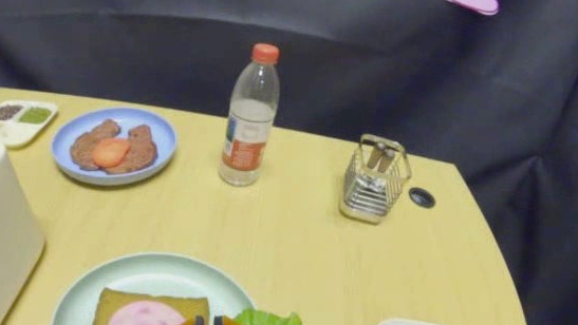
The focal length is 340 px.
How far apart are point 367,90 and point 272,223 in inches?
18.66

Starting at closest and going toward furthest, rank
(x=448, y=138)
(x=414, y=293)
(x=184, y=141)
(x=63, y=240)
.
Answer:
(x=63, y=240) → (x=414, y=293) → (x=184, y=141) → (x=448, y=138)

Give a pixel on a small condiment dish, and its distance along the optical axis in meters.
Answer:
(17,121), 0.458 meters

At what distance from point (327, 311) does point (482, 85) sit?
73.4 centimetres

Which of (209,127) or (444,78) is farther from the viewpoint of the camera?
(444,78)

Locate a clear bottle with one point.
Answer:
(250, 116)

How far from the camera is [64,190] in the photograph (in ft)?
1.304

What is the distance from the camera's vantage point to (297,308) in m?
0.348

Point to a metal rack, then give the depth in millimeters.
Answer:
[375, 179], 511 millimeters

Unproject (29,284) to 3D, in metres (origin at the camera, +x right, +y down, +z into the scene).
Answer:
(-0.270, 0.152, 0.261)

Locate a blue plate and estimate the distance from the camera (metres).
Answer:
[114, 146], 0.466 metres

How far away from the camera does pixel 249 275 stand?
372 mm

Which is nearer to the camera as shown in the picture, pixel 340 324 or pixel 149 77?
pixel 340 324

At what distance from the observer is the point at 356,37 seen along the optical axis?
2.268 ft

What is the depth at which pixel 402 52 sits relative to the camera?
2.341 feet

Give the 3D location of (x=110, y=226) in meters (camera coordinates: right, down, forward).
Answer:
(-0.219, 0.092, 0.374)

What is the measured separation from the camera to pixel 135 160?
0.469 m

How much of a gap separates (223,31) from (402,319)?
2.234 ft

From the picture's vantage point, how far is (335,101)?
785mm

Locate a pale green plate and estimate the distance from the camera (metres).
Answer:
(145,273), 0.322 metres

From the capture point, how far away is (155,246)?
1.215 ft

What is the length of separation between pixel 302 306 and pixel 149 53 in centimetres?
65.9
